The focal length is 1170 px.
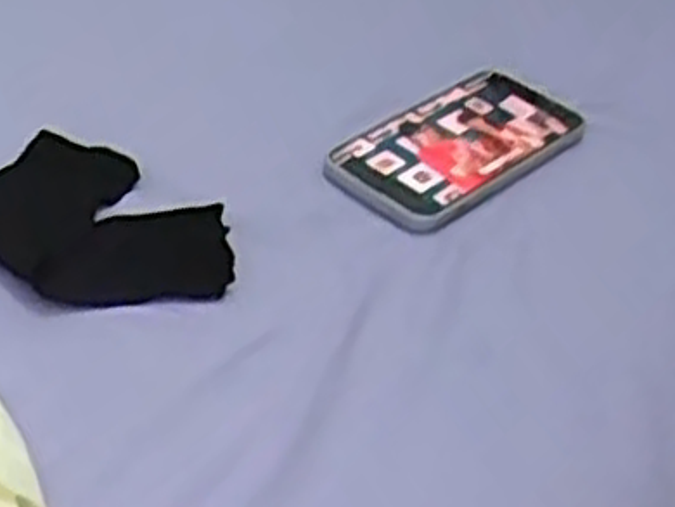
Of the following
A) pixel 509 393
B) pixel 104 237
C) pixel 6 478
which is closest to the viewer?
pixel 6 478

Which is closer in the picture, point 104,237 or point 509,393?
point 509,393

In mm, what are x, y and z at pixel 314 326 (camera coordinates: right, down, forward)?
(-11, 34, 554)

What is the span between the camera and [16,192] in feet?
1.945

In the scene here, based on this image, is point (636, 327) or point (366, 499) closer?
point (366, 499)

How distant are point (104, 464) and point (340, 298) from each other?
0.144 metres

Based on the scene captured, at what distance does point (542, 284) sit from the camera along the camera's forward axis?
58.7cm

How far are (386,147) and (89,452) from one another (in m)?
0.271

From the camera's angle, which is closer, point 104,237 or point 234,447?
point 234,447

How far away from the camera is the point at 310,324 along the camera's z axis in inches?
21.86

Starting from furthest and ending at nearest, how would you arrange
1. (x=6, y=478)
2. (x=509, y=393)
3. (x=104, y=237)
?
(x=104, y=237), (x=509, y=393), (x=6, y=478)

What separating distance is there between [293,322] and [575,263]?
0.487 ft

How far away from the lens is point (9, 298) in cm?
54.9

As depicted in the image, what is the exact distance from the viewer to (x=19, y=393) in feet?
1.664

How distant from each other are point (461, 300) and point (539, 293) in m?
0.038

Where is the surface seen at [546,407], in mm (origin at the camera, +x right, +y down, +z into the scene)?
(90, 67, 529)

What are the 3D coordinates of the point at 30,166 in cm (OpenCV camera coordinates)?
(-16.5, -4.6, 61.7)

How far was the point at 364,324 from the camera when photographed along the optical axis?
55.8 centimetres

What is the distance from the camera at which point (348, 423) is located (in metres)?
0.509

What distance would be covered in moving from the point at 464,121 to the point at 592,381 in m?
0.217

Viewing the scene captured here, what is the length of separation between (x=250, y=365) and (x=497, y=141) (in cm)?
24.1

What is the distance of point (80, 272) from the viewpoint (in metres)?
0.575

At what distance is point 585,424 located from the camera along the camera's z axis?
1.748 feet
